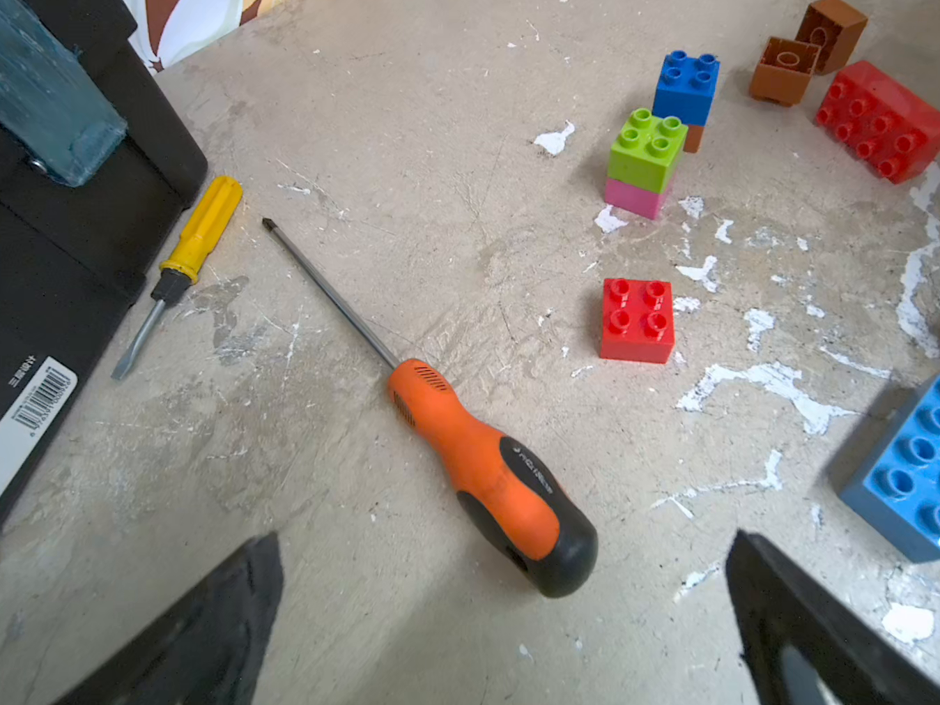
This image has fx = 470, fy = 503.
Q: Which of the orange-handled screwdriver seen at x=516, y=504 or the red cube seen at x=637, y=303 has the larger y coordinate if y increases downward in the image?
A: the orange-handled screwdriver
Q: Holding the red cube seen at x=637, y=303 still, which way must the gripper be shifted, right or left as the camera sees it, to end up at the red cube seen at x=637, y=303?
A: right
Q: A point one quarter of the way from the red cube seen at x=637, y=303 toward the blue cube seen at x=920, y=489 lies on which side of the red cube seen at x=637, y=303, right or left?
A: right
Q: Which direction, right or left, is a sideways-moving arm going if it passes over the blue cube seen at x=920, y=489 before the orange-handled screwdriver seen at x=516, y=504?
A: left
